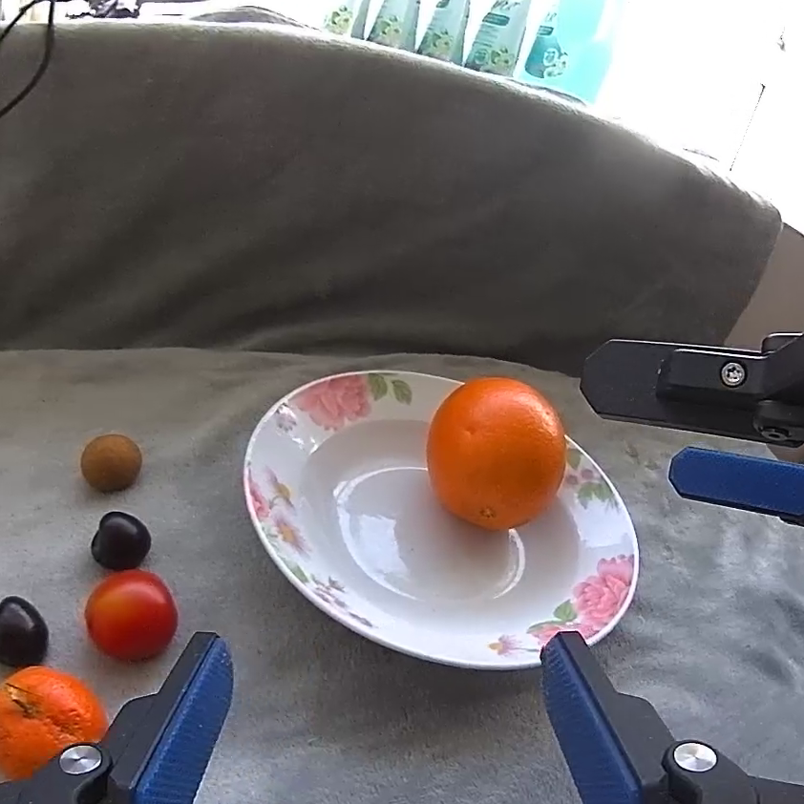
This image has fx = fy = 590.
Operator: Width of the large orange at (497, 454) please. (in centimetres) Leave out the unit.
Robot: 6.3
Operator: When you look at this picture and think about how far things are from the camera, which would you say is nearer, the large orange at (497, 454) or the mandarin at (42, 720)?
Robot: mandarin
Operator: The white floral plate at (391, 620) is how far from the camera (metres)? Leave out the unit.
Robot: 0.210
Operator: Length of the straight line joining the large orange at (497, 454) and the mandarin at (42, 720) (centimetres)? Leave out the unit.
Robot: 19.6
